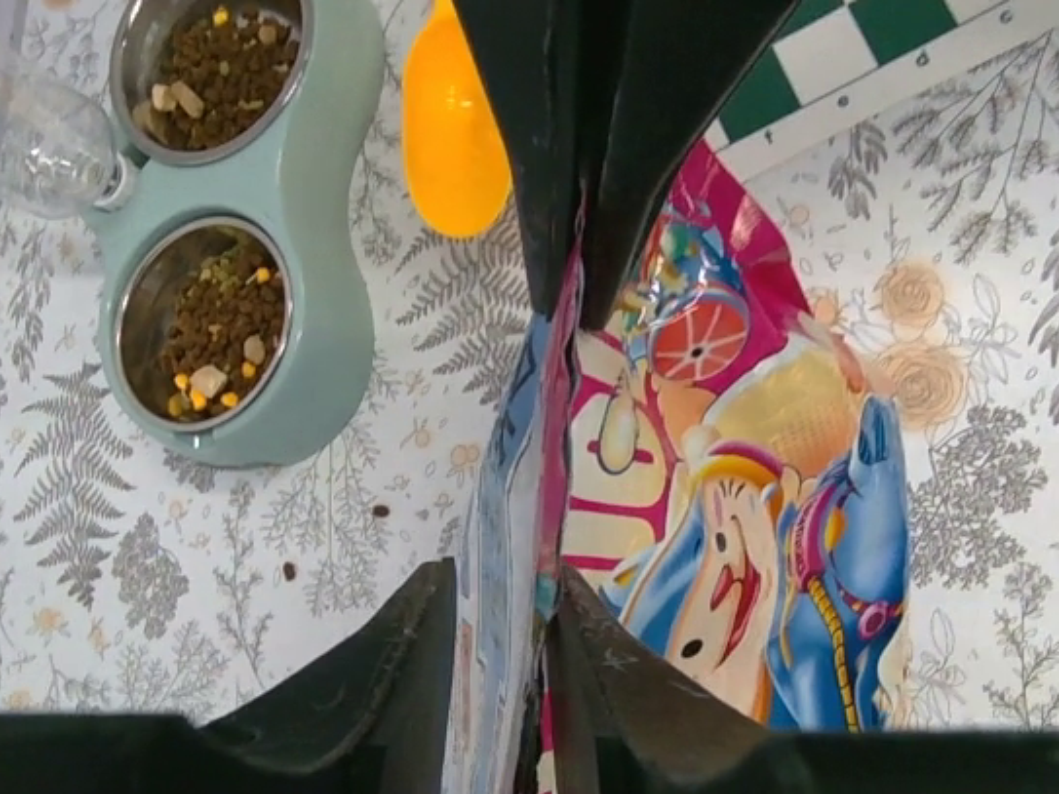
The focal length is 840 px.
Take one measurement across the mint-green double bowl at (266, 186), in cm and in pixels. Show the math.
Real size ≈ 15.1 cm
Opposite edges: (90, 226), (349, 235)
Size in the image = √((349 - 90)² + (235 - 226)²) = 259 px
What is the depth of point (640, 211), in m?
0.112
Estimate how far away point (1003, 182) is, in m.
0.372
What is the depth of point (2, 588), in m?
0.550
